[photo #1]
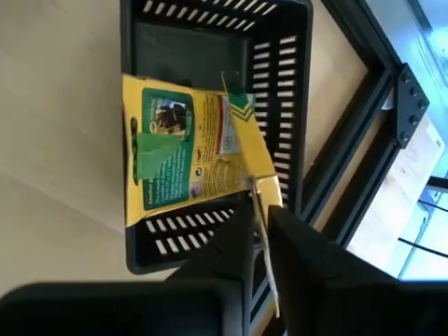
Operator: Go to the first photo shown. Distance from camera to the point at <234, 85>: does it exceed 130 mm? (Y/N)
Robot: Y.
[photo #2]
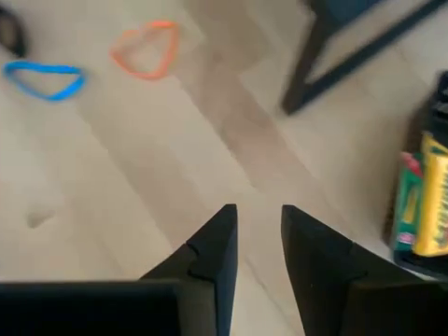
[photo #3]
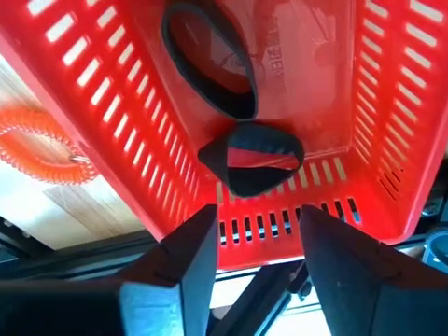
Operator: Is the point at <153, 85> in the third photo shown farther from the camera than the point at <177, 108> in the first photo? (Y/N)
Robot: N.
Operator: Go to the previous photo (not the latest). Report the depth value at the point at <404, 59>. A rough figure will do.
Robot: 284 mm.
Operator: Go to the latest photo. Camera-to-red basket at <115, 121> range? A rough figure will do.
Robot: 106 mm.
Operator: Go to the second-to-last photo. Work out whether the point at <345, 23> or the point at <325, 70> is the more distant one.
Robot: The point at <325, 70>.
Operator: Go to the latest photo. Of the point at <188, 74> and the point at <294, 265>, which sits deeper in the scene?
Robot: The point at <294, 265>.
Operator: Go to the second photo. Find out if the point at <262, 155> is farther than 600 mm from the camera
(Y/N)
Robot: N.
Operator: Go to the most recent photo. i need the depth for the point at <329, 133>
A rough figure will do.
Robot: 164 mm.
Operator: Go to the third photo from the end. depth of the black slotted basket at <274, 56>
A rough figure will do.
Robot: 205 mm.
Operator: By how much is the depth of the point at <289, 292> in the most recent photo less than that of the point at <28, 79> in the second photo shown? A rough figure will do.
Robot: 118 mm.
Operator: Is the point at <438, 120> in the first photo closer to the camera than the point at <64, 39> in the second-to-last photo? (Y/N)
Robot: N.
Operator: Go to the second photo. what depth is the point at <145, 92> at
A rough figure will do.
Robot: 290 mm.
